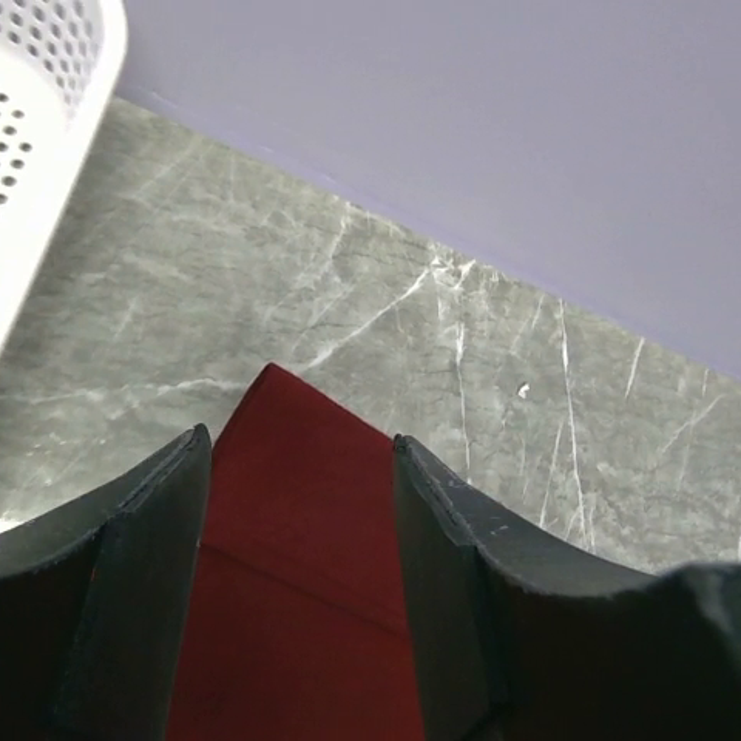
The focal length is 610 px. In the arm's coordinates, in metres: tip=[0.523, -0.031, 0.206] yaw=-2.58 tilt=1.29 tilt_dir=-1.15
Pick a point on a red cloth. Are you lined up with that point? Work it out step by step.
Red cloth: at (297, 649)
Going straight down, the gripper lands at: (157, 529)
Gap right in the picture ≈ 0.079 m
Gap up in the picture ≈ -0.055 m
Picture right, in the arm's axes = (cos(yaw), sin(yaw)) = (cos(-2.58), sin(-2.58)) = (-0.846, -0.533)
Picture up, in the arm's axes = (-sin(yaw), cos(yaw)) = (0.533, -0.846)
Move = gap right × picture right + gap up × picture up = 0.079 × (-0.846, -0.533) + (-0.055) × (0.533, -0.846) = (-0.096, 0.004) m
Goal = tip + move = (0.523, -0.031) + (-0.096, 0.004) = (0.427, -0.027) m
Length of the move = √((-0.096)² + 0.004²) = 0.096 m
Lined up (within 0.02 m)? 0.096 ≥ 0.02, so no
